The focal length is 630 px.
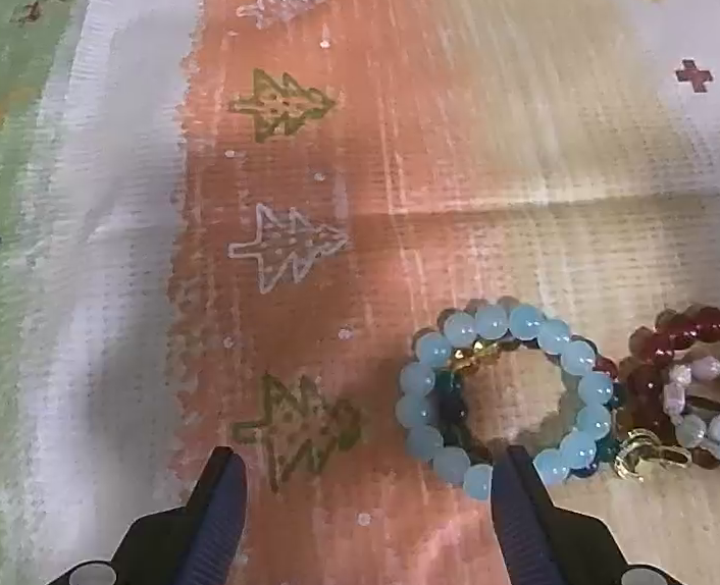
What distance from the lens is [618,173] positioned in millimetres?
233

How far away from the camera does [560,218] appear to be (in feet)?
0.74

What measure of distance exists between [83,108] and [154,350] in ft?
0.41

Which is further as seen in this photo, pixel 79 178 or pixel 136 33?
pixel 136 33

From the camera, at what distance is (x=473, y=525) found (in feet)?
0.60

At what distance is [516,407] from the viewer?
7.78 inches

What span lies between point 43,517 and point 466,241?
0.18 meters

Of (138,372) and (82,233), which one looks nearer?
(138,372)

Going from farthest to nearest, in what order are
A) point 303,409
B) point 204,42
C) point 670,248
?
point 204,42 → point 670,248 → point 303,409

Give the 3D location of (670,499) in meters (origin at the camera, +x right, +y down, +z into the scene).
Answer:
(0.103, 0.068, 0.182)

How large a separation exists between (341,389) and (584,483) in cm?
8.6

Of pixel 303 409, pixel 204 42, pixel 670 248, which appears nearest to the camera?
pixel 303 409

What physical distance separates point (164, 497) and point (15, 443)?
6.2 centimetres

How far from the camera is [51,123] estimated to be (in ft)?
0.83

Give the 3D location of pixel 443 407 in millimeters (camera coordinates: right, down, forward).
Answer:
(27, 37, 198)

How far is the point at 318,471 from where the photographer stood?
189 millimetres

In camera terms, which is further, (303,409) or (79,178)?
(79,178)

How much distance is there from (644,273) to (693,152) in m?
0.07

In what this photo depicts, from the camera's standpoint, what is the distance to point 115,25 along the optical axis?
0.28 m

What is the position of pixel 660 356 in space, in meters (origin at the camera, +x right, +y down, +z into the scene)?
(0.106, 0.022, 0.202)

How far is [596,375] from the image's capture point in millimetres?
196

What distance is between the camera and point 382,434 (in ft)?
0.64

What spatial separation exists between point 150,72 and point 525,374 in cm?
20.5
